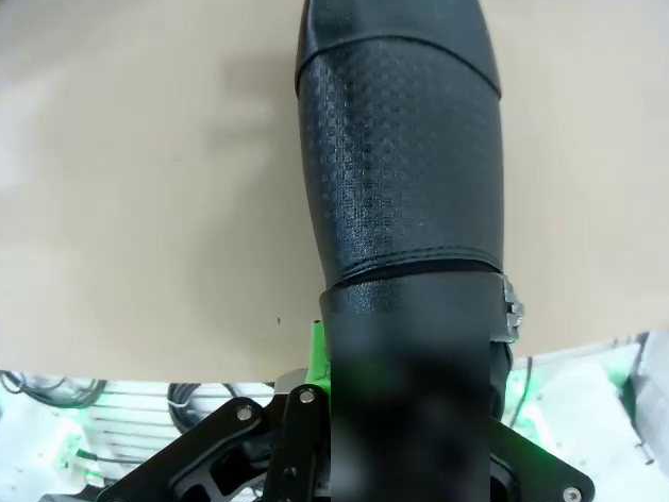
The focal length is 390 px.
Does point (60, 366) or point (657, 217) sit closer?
point (657, 217)

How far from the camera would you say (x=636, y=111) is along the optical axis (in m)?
0.183

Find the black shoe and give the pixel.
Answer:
(399,177)

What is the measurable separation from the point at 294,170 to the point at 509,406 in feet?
1.451

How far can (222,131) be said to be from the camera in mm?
189

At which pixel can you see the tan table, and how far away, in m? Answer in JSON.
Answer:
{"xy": [123, 187], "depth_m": 0.198}

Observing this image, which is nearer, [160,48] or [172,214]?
[160,48]

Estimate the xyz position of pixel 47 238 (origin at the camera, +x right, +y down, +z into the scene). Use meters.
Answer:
(-0.192, -0.009, 0.208)

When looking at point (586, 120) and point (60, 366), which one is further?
point (60, 366)

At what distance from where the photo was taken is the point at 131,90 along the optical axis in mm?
177

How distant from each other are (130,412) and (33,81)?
451 mm

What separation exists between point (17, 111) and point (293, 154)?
0.185 metres

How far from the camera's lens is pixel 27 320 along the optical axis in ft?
0.765

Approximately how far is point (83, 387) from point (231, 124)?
1.501 feet

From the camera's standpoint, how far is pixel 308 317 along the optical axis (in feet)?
0.769

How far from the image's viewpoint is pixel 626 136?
0.190 metres

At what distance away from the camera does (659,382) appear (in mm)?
414

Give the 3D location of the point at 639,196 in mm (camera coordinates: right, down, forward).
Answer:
(211, -39, 206)

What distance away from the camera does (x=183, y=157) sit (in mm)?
194
